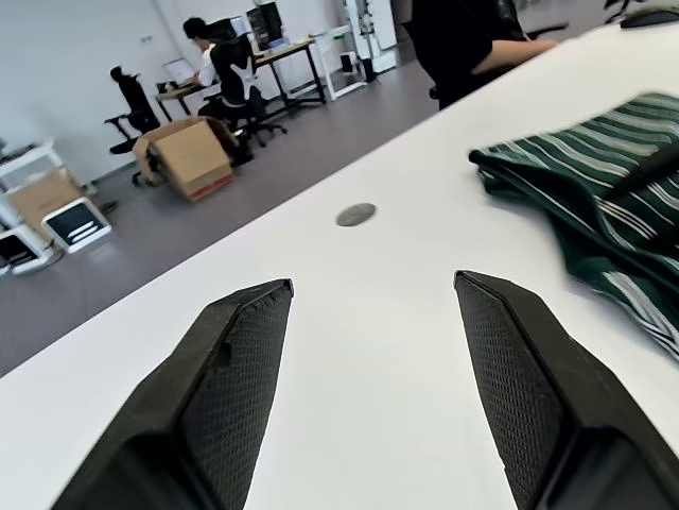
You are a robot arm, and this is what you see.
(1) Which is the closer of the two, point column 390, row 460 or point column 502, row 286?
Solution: Point column 502, row 286
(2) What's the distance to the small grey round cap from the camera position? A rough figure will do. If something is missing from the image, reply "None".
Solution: 424 mm
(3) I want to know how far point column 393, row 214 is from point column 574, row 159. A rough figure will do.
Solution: 199 mm
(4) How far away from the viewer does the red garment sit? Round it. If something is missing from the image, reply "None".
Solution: None
